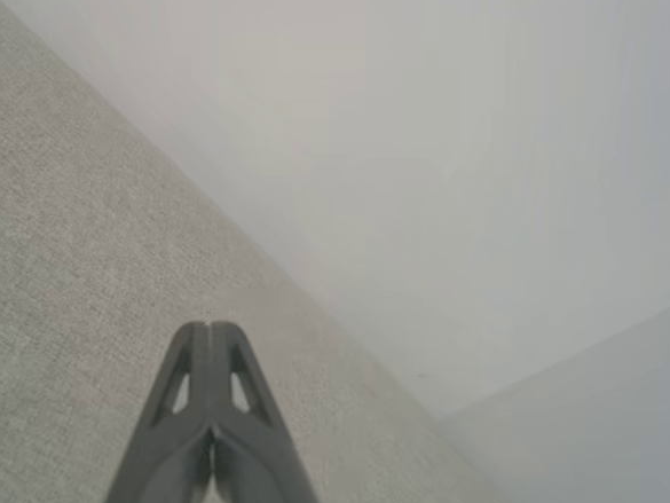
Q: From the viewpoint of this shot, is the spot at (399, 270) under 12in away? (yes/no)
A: No.
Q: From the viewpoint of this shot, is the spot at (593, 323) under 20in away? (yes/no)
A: No.
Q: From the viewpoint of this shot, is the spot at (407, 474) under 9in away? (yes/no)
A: No.
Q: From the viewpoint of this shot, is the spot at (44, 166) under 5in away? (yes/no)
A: No.
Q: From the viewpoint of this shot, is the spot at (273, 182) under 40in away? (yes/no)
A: Yes.
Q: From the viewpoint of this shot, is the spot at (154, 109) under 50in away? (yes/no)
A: Yes.
